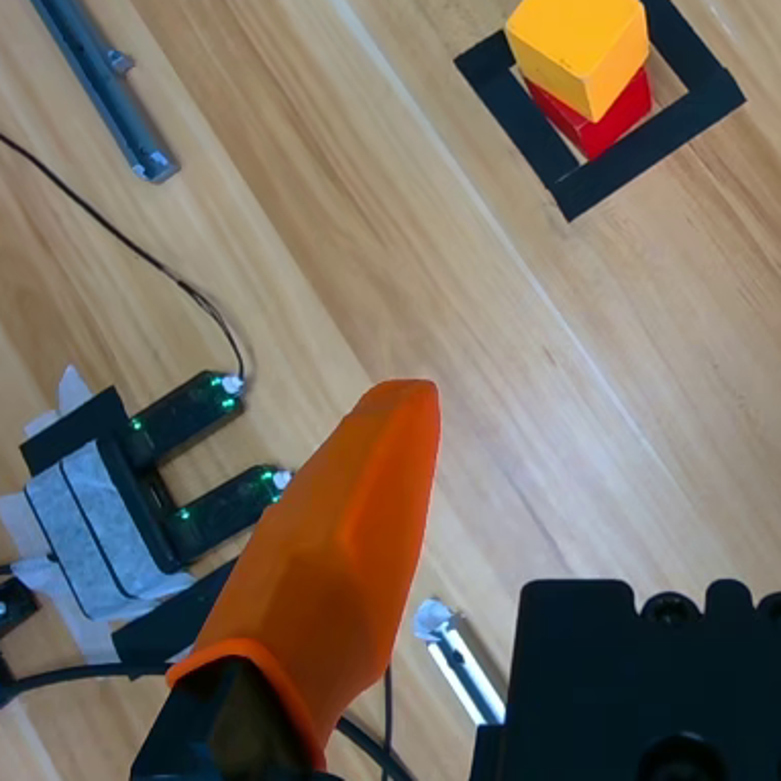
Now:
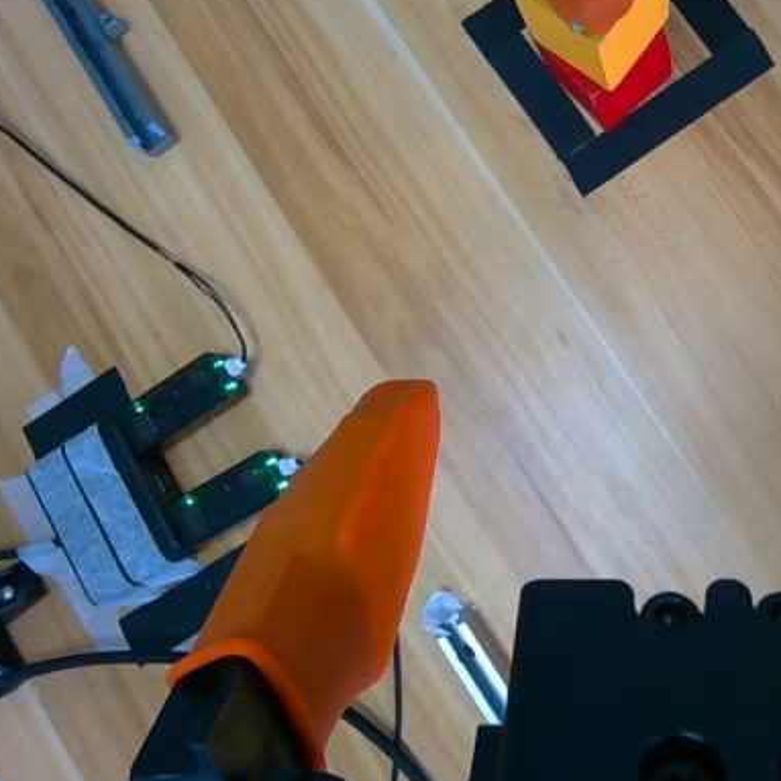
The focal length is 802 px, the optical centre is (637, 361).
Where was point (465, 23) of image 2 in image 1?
[457, 61]
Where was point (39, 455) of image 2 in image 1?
[36, 472]
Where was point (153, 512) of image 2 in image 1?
[150, 526]
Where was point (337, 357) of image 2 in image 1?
[331, 375]
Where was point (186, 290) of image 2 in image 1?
[186, 310]
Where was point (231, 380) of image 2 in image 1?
[228, 397]
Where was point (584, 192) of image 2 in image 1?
[569, 218]
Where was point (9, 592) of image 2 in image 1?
[1, 608]
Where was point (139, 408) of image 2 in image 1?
[137, 425]
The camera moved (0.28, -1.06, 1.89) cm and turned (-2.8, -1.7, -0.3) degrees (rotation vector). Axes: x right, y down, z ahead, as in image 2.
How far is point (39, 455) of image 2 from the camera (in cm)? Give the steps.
Match in image 1: (36, 472)
Lens distortion: too large to triangulate
Depth ≈ 37.6 cm
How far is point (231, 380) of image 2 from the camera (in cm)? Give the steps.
Match in image 1: (228, 397)
Lens distortion: small
With the camera's turn undone = (228, 397) rotated by (2.8, 1.7, 0.3) degrees = (258, 355)
Disparity in x = 258 − 231 = 27 px
Pixels from centre = 258 − 637 = -379 px
Depth = (focal length × move right − pixels from centre × move ahead) ÷ disparity = (802 × 0.28 − (-379) × 1.89) ÷ 27 = (224.56 − (-716.31)) ÷ 27 = 940.87 ÷ 27 = 34.8 cm
